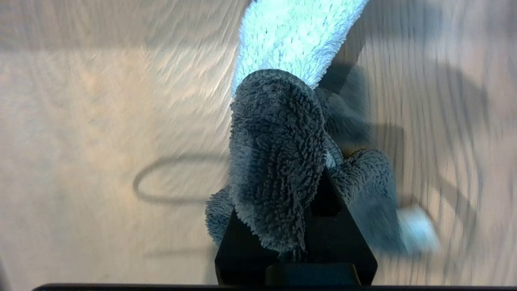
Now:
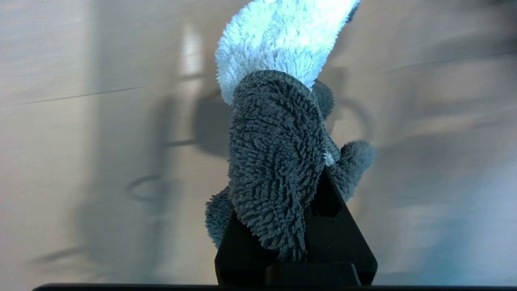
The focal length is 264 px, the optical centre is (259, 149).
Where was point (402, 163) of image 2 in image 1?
out of view
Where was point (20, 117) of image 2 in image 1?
[138, 215]
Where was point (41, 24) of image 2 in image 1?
[193, 141]
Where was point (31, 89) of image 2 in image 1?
[158, 195]
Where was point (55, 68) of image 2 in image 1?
[189, 182]
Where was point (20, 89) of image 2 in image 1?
[149, 192]
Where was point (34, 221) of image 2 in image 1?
out of view
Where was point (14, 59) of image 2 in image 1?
[154, 165]
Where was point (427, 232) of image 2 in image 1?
out of view
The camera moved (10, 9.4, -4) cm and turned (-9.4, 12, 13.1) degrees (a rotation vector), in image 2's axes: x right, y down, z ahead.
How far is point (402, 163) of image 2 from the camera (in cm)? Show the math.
In image 1: out of view, so can't triangulate
Depth by eye ≈ 32.8 cm
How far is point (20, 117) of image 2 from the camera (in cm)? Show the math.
In image 1: (138, 215)
Lens distortion: small
Corrected for the turn = (138, 215) rotated by (9.4, -12, -13.1) degrees = (85, 210)
Disparity in y = 210 - 117 = 93 px
Pixels from centre = 210 - 149 = 61 px
Depth = (focal length · move down - pixels from centre · move ahead) / disparity = (264 · 9.4 - 61 · (-4)) / 93 = (2481.6 - (-244)) / 93 = 2725.6 / 93 = 29.3 cm
